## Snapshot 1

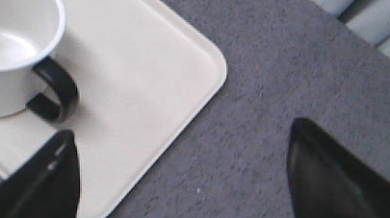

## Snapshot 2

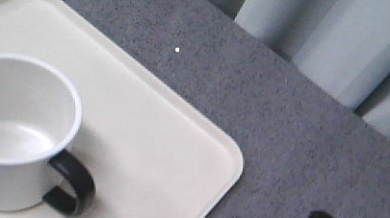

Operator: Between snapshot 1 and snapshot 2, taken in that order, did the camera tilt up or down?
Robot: up
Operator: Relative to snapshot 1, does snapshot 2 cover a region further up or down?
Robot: up
